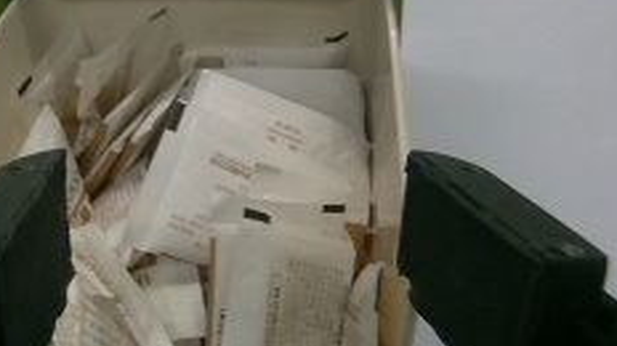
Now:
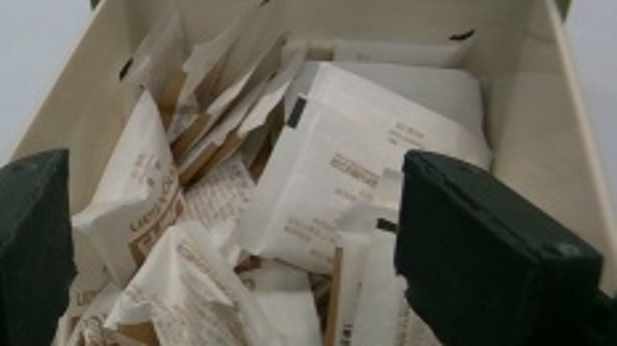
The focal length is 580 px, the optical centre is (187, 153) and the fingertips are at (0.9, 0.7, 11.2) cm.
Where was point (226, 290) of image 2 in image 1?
[109, 284]
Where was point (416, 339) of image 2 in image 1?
[289, 318]
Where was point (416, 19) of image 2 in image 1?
[293, 25]
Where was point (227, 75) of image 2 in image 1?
[129, 87]
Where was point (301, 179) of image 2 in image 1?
[183, 178]
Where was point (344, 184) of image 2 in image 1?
[224, 180]
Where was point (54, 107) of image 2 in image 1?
out of view
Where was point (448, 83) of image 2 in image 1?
[329, 82]
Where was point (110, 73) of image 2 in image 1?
[9, 90]
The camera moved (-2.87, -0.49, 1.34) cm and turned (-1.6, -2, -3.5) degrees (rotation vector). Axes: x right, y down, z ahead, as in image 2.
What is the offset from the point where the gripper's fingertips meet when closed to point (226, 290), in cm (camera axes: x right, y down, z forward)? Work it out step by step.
Match in image 1: (109, 284)
Lens distortion: small
Without the rotation = (109, 284) rotated by (1.6, 2, 3.5) degrees = (123, 262)
Parallax in x = 123 - 226 = -103 px
Pixels from centre = 123 - 187 = -64 px
Depth = (focal length * move right - pixels from centre * move ahead) / parallax = (580 * (-2.87) - (-64) * 1.34) / (-103) = (-1664.6 - (-85.76)) / (-103) = -1578.84 / (-103) = 15.3 cm
Right of the camera = (x - centre x) * depth / focal length = (226 - 187) * 15.3 / 580 = 1.0 cm
Down from the camera = (y - centre y) * depth / focal length = (290 - 153) * 15.3 / 580 = 3.6 cm
From the fingertips = (right, down, depth) - fingertips = (1.0, 3.6, 15.3) - (0.9, 0.7, 11.2) = (0.1, 2.9, 4.1) cm
Between the fingers? no
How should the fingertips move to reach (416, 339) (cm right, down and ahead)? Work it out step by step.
Match in image 1: (289, 318)
Lens distortion: small
Without the rotation = (289, 318) rotated by (1.6, 2, 3.5) degrees = (299, 308)
Parallax in x = 299 - 416 = -117 px
Pixels from centre = 299 - 187 = 112 px
Depth = (focal length * move right - pixels from centre * move ahead) / parallax = (580 * (-2.87) - 112 * 1.34) / (-117) = (-1664.6 - 150.08) / (-117) = -1814.68 / (-117) = 15.5 cm
Right of the camera = (x - centre x) * depth / focal length = (416 - 187) * 15.5 / 580 = 6.1 cm
Down from the camera = (y - centre y) * depth / focal length = (339 - 153) * 15.5 / 580 = 5.0 cm
From the fingertips = (right, down, depth) - fingertips = (6.1, 5.0, 15.5) - (0.9, 0.7, 11.2) = (5.2, 4.3, 4.3) cm
Between the fingers? no
